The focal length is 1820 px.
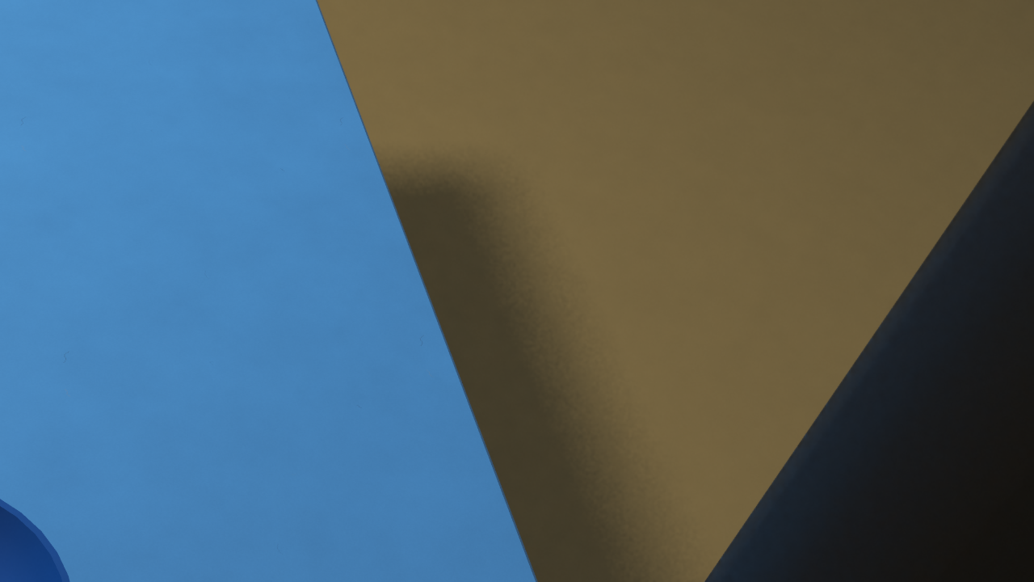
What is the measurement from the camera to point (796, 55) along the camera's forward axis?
2497 mm

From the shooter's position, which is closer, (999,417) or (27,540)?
(999,417)

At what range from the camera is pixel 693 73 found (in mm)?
2401

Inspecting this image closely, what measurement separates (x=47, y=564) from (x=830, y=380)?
1.366 m

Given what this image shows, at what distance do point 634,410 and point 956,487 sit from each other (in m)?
1.703

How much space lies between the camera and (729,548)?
0.274m

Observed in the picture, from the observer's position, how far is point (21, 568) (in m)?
0.765

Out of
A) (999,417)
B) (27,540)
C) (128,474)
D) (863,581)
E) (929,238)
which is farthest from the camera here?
(929,238)

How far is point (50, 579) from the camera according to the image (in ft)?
2.477

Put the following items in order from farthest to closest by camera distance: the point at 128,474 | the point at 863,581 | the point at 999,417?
the point at 128,474, the point at 863,581, the point at 999,417

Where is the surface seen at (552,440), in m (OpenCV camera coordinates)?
(0.036, 0.151, 1.840)

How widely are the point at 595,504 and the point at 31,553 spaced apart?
1.068 meters

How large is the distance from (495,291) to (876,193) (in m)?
0.583

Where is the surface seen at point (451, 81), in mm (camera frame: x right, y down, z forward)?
(-81, -260, 2257)

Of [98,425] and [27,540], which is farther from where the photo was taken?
[98,425]

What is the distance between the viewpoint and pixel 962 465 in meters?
0.201

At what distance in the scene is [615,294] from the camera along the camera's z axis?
203.2 cm

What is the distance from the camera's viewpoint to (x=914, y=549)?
0.694 ft

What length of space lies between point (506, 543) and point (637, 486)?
965 mm

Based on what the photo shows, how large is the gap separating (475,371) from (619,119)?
1.724 ft

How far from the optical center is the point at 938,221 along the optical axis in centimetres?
228.7

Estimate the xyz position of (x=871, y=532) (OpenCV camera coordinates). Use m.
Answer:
(0.042, 0.029, 0.218)
